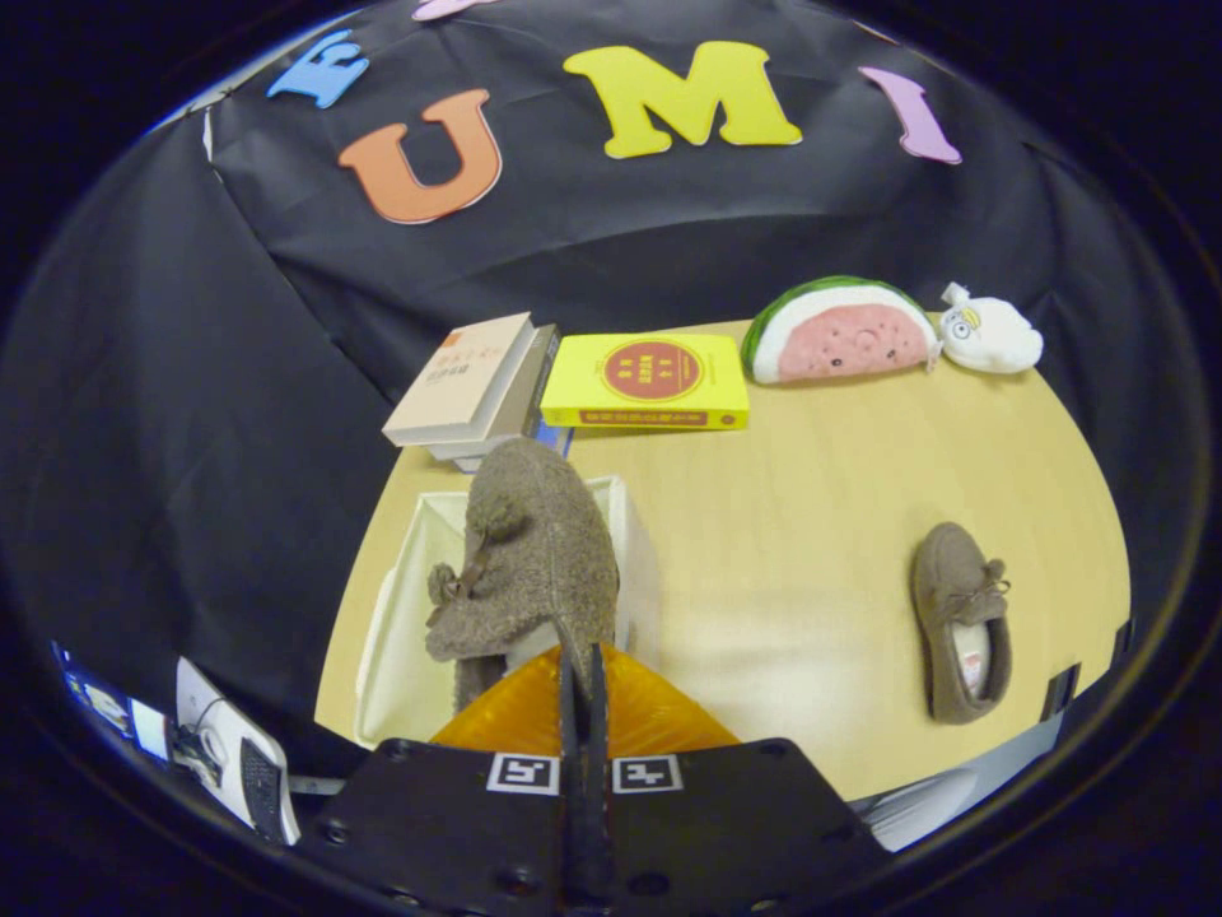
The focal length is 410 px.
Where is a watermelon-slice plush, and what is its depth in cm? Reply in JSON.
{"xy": [845, 326], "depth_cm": 45.0}
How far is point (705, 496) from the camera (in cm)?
45.5
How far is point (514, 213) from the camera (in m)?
0.626
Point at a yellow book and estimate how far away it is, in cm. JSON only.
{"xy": [630, 380], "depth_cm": 53.8}
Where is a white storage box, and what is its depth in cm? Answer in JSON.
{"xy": [404, 683], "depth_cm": 25.6}
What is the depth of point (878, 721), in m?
0.220
